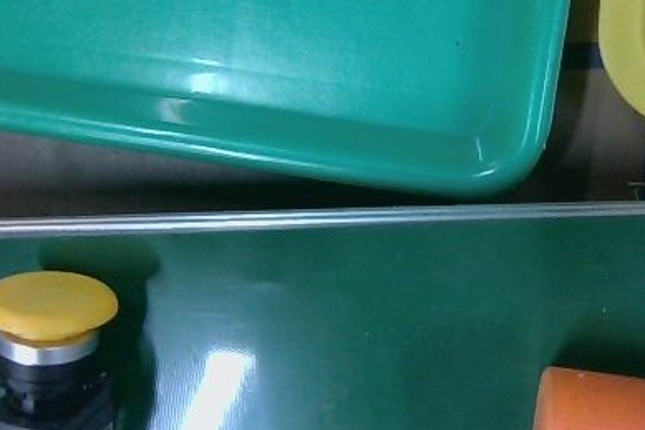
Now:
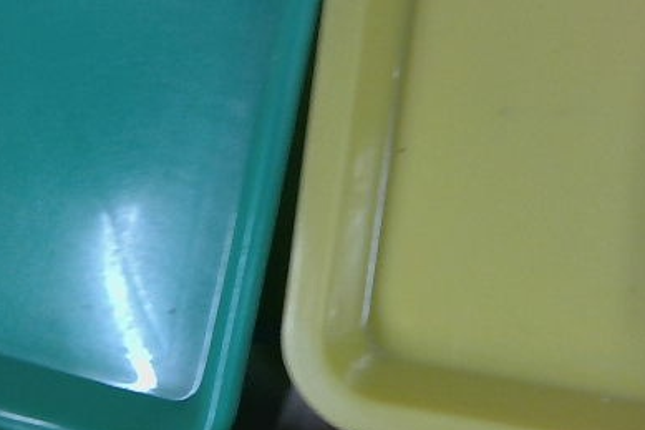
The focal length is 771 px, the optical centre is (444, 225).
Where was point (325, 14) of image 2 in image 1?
out of view
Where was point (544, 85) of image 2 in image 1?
out of view
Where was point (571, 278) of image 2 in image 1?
out of view
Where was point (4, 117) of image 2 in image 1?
out of view
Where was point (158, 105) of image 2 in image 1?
out of view
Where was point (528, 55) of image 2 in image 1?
out of view
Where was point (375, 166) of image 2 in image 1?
out of view
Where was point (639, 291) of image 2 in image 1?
out of view
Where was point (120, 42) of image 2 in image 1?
out of view
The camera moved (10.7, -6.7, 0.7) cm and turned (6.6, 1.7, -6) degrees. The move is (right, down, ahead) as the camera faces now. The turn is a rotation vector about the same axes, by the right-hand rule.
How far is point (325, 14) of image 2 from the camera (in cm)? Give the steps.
In image 1: out of view, so can't triangulate
Estimated depth: about 26.0 cm
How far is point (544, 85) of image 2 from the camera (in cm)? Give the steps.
In image 1: out of view, so can't triangulate
Estimated depth: about 28.3 cm
